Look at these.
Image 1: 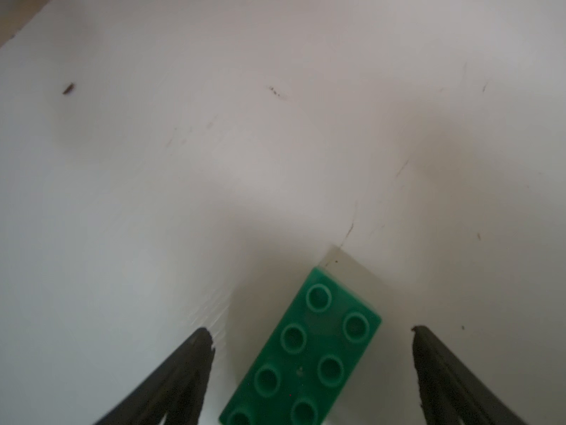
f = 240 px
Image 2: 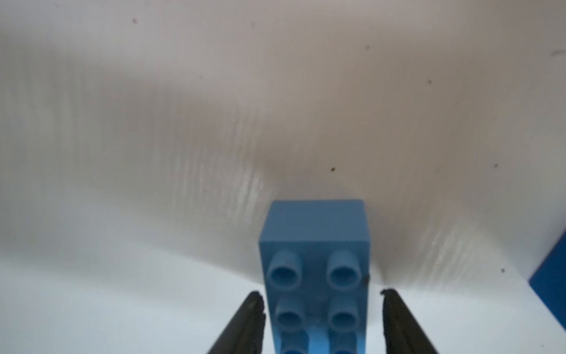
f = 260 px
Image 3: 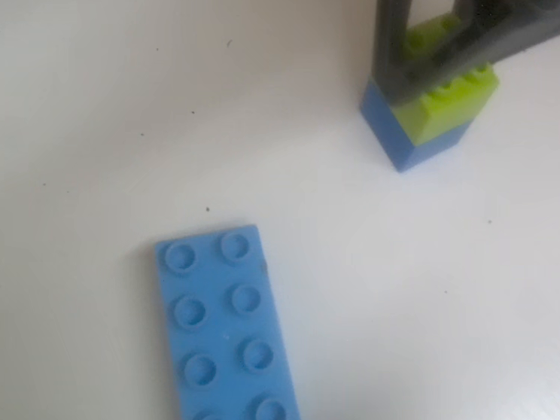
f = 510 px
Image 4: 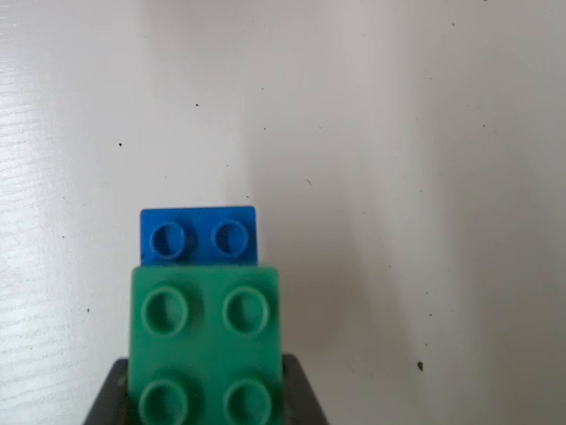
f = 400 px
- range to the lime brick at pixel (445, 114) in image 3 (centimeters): 17.6
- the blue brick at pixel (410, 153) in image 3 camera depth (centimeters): 18.6
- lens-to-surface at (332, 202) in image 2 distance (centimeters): 8.9
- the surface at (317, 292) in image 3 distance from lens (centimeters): 17.5
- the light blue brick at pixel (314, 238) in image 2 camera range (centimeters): 7.2
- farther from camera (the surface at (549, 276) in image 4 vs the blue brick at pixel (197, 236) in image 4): surface at (549, 276) in image 4
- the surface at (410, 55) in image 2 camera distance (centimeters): 6.6
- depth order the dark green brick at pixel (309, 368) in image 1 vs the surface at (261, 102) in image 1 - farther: surface at (261, 102) in image 1
